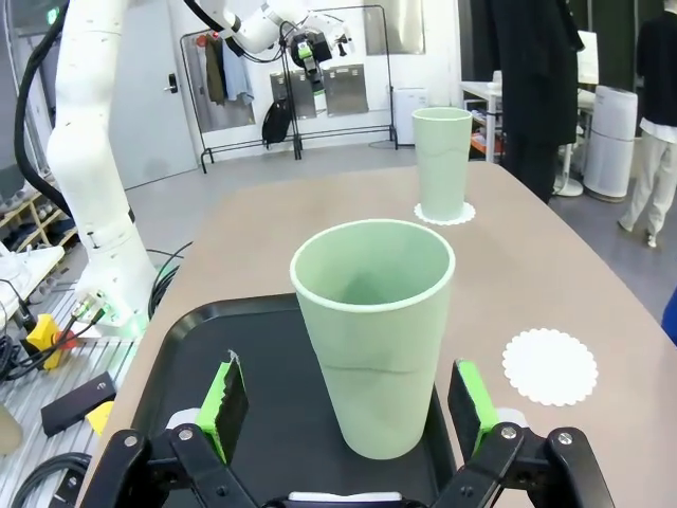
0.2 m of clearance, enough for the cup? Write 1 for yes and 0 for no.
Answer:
1
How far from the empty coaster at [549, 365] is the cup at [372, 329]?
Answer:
0.23 m.
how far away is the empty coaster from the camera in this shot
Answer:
0.31 m.
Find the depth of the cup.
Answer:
0.17 m.
